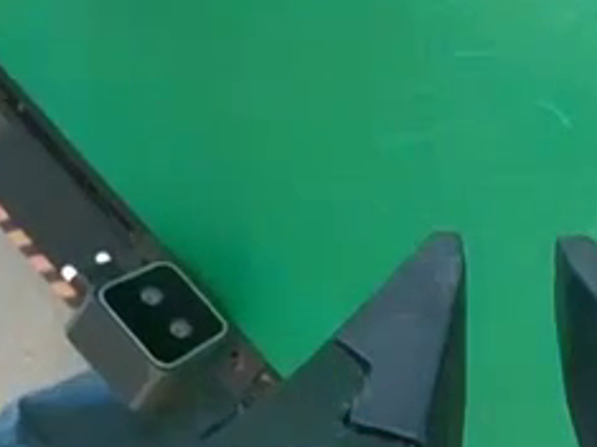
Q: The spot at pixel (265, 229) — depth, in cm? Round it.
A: 36 centimeters
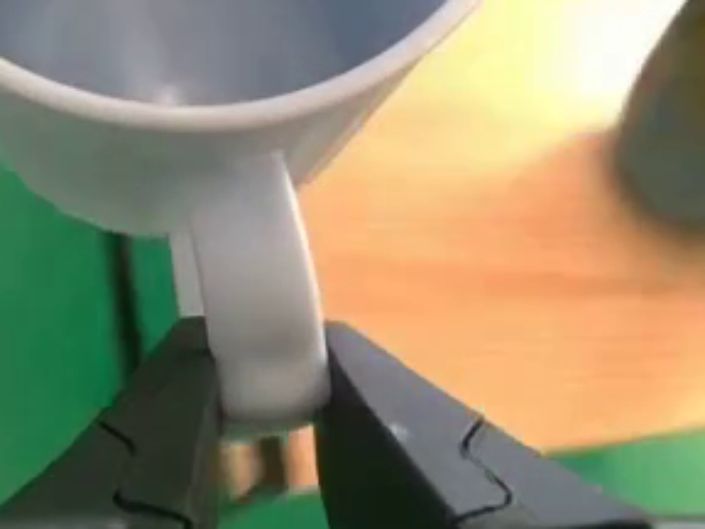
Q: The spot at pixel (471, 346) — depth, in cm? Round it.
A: 28 centimeters
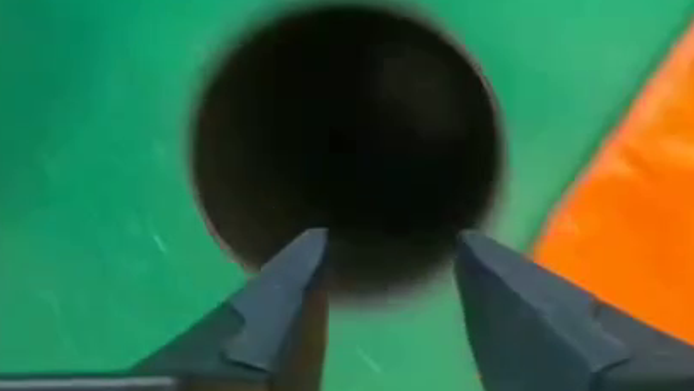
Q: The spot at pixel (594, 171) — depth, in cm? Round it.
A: 24 centimeters
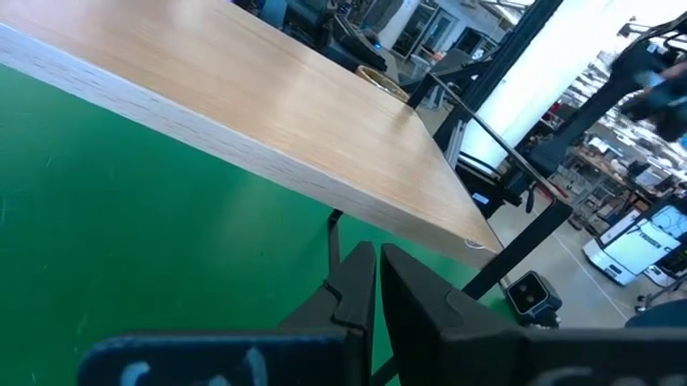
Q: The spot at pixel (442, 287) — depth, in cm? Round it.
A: 7 centimeters
